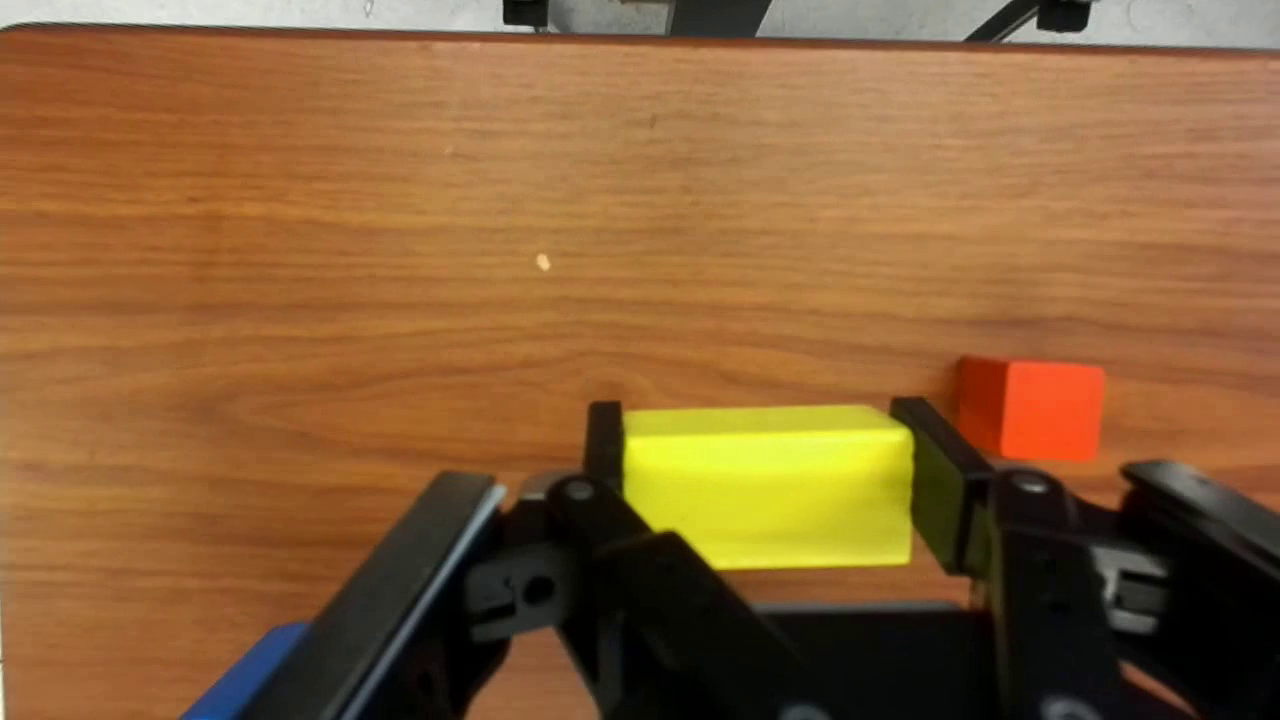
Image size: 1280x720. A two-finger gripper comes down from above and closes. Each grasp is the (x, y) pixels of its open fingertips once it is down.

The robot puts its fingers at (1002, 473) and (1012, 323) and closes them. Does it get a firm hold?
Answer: Yes

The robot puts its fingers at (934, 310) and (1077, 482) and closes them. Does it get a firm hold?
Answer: Yes

